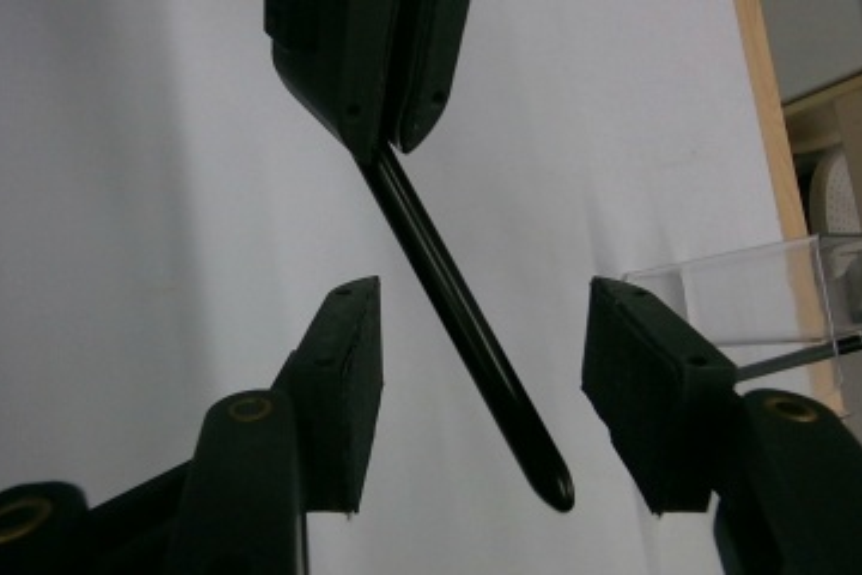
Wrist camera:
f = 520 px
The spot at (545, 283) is 0mm above the table.
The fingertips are 105mm off the table.
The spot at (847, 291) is 88mm above the table.
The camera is 196mm above the table.
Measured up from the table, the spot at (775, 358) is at 77mm.
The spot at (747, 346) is 66mm above the table.
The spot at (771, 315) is 79mm above the table.
